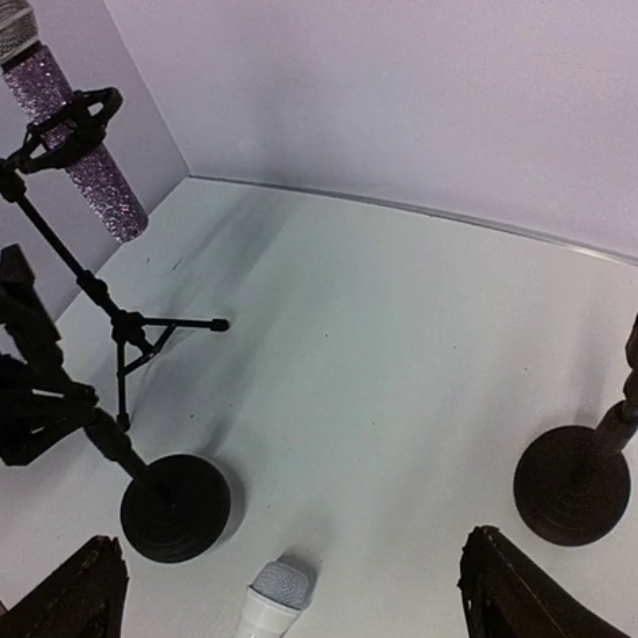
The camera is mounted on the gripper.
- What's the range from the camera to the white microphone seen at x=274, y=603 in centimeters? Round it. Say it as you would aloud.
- thirty-two centimetres
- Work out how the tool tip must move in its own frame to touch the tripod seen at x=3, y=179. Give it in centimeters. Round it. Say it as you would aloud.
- twenty-four centimetres left, five centimetres up and twenty-nine centimetres forward
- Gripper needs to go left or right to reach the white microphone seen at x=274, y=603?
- left
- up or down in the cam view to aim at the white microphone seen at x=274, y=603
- down
